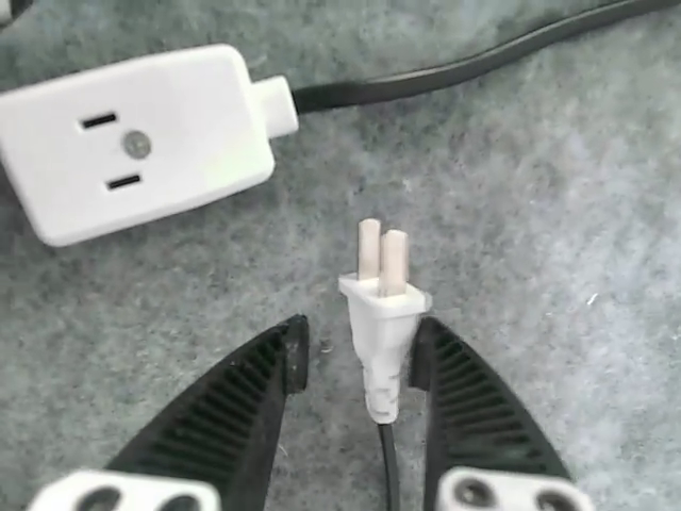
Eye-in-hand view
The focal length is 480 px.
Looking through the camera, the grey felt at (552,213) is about 0.133 m away.
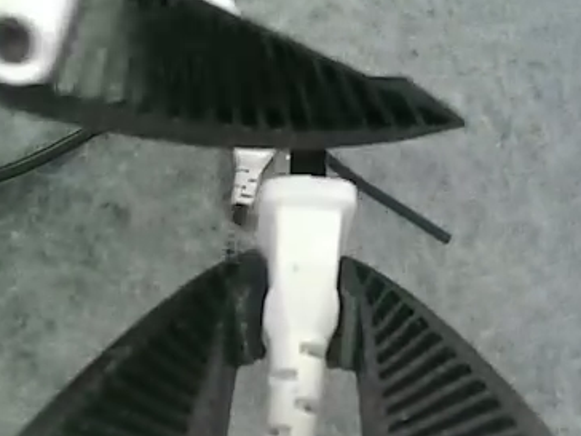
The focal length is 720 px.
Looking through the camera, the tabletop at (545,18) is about 0.398 m away.
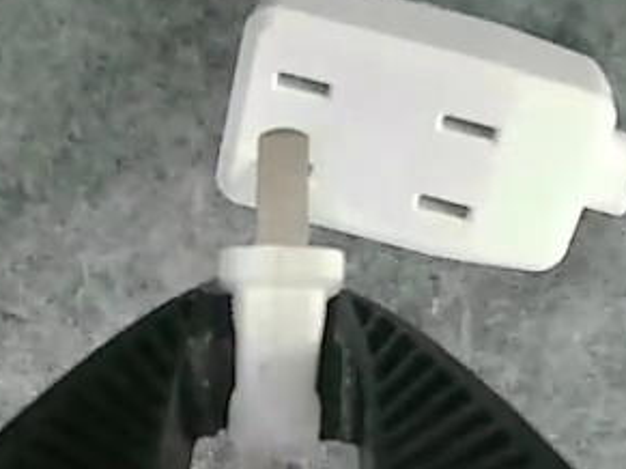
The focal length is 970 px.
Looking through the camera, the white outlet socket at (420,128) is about 0.126 m away.
